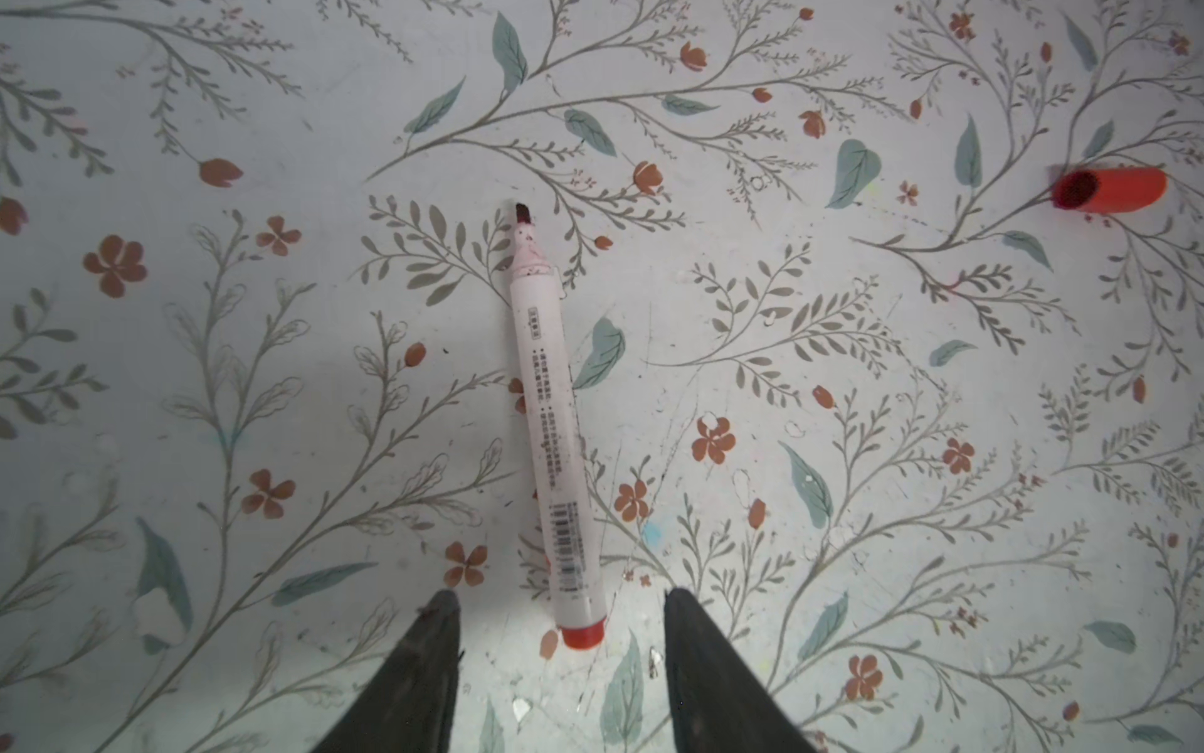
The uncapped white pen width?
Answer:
About 1.5 centimeters
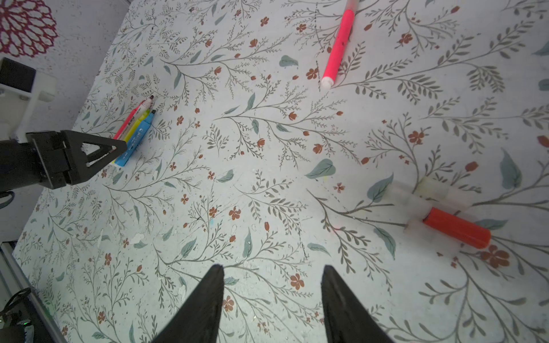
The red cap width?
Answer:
About 1.5 centimeters
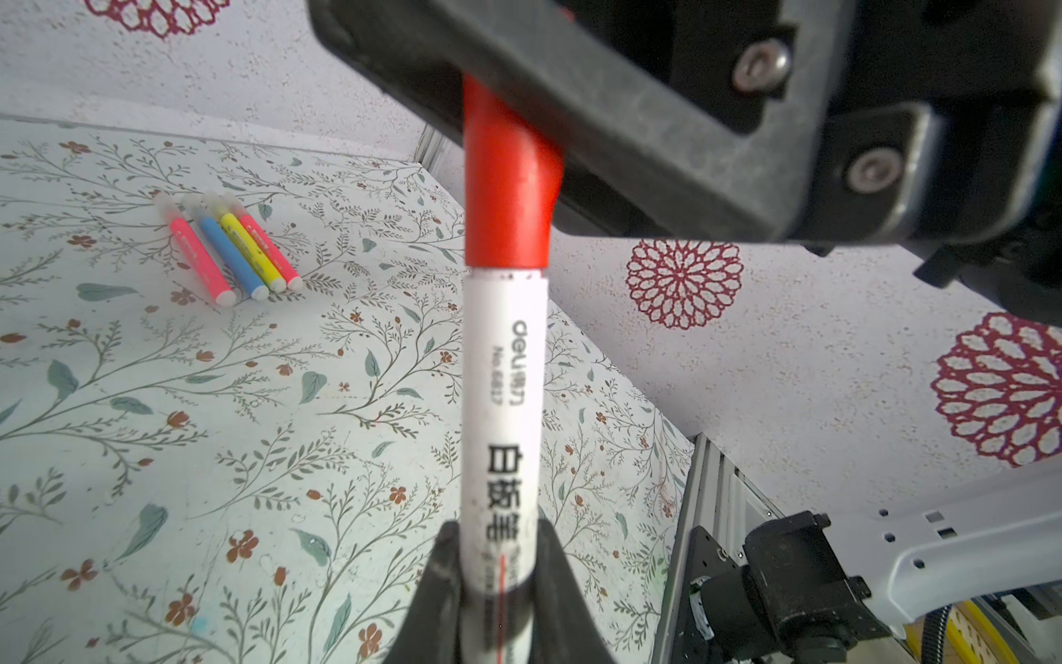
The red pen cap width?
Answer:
About 1.7 centimeters
